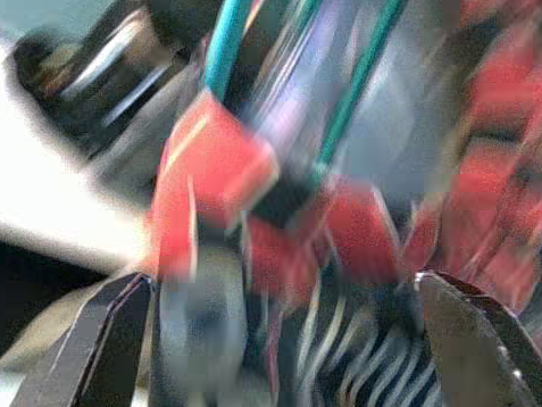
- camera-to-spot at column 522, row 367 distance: 74 mm.
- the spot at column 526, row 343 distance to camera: 78 mm.
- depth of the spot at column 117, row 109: 919 mm.
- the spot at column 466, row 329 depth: 89 mm.
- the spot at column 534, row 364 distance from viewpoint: 75 mm.
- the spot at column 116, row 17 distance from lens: 903 mm.
